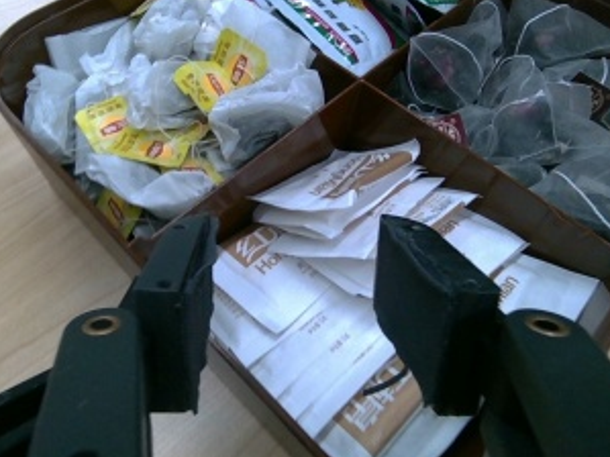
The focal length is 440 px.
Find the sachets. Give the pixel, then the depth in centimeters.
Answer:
(315, 278), 18.0 centimeters

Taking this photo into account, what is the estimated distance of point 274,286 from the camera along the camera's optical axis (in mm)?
177

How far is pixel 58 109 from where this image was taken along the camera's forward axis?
7.47 inches

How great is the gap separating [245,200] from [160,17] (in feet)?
0.309

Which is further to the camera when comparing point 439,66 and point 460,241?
point 439,66

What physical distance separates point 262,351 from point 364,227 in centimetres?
6.1

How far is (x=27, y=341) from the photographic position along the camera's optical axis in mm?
179

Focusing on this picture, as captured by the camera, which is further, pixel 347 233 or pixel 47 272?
pixel 47 272

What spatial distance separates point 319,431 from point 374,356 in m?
0.032

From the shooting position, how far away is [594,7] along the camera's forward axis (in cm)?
23.6

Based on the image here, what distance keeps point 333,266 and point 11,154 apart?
0.186m

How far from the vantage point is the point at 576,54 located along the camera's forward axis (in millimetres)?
225

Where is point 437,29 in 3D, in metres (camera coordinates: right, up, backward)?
(0.065, 0.099, -0.226)

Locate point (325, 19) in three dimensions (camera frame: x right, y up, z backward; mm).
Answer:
(9, 103, -220)

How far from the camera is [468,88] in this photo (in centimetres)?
21.8

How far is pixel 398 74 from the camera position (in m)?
0.225

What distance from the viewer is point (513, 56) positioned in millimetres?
232

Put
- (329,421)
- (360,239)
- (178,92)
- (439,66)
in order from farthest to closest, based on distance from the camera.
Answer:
(439,66) > (178,92) > (360,239) > (329,421)
